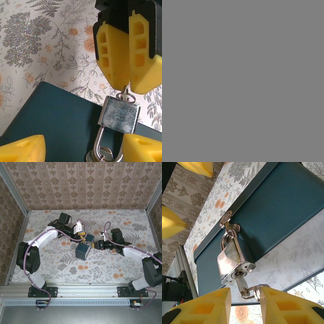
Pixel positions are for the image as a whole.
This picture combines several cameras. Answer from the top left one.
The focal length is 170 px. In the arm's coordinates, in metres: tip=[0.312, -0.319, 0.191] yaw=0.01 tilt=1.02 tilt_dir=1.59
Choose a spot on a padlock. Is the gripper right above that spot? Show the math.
Padlock: at (119, 114)
Spot straight below the gripper: (85, 155)
Gap right in the picture ≈ 0.027 m
Gap up in the picture ≈ 0.028 m
Picture right, in the arm's axes = (cos(yaw), sin(yaw)) = (cos(0.01), sin(0.01)) = (1.000, 0.010)
Picture up, in the arm's axes = (-sin(yaw), cos(yaw)) = (-0.010, 1.000)
Move = gap right × picture right + gap up × picture up = 0.027 × (1.000, 0.010) + 0.028 × (-0.010, 1.000) = (0.027, 0.028) m
Goal = tip + move = (0.312, -0.319) + (0.027, 0.028) = (0.339, -0.291) m
Length of the move = √(0.027² + 0.028²) = 0.039 m
Lined up (within 0.02 m)? 0.039 ≥ 0.02, so no
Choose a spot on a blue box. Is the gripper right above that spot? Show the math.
Blue box: at (57, 123)
Spot straight below the gripper: (85, 155)
Gap right in the picture ≈ -0.024 m
Gap up in the picture ≈ 0.026 m
Picture right, in the arm's axes = (cos(yaw), sin(yaw)) = (cos(0.01), sin(0.01)) = (1.000, 0.010)
Picture up, in the arm's axes = (-sin(yaw), cos(yaw)) = (-0.010, 1.000)
Move = gap right × picture right + gap up × picture up = -0.024 × (1.000, 0.010) + 0.026 × (-0.010, 1.000) = (-0.024, 0.026) m
Goal = tip + move = (0.312, -0.319) + (-0.024, 0.026) = (0.288, -0.293) m
Length of the move = √((-0.024)² + 0.026²) = 0.035 m
Lined up (within 0.02 m)? 0.035 ≥ 0.02, so no
